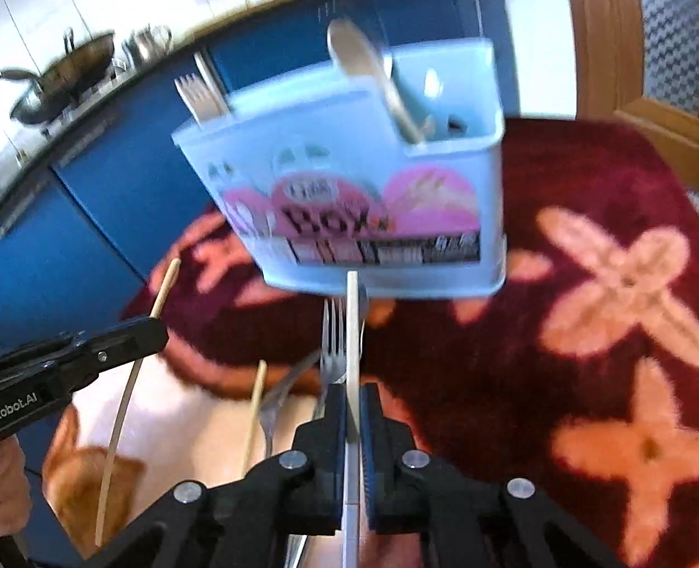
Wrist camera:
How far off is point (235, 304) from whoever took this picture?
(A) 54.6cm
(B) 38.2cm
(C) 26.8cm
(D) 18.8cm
(C)
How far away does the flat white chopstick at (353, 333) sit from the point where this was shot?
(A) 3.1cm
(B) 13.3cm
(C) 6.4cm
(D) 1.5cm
(B)
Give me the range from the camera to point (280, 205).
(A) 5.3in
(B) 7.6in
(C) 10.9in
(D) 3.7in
(B)
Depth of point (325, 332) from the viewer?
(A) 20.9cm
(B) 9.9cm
(A)
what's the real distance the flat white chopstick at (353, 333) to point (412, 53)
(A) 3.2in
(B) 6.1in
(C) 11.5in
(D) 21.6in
(B)
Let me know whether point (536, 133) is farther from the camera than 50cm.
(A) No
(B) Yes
(A)
